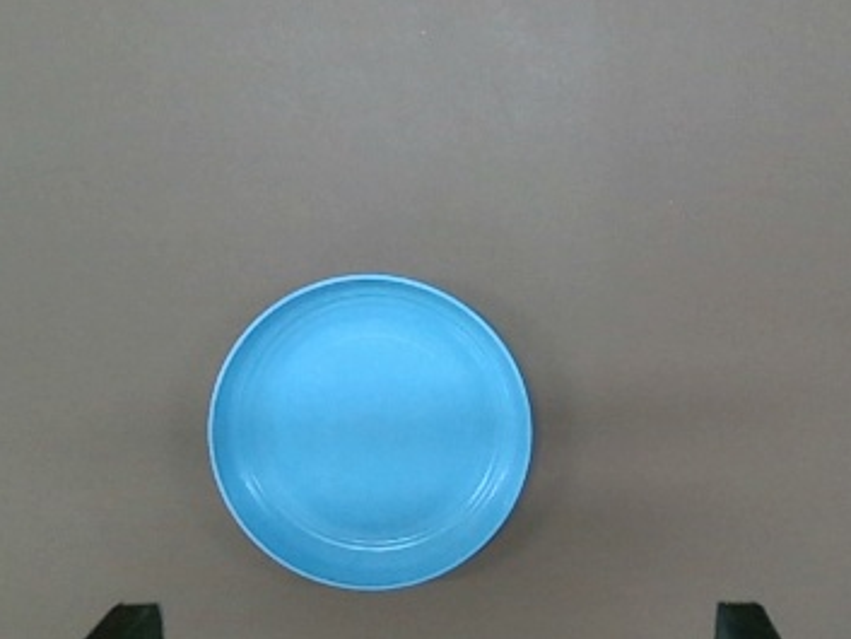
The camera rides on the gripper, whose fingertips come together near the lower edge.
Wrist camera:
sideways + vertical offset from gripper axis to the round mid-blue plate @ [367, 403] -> 0.075 m left, 0.060 m down
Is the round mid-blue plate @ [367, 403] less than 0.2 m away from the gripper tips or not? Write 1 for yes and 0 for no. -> 0
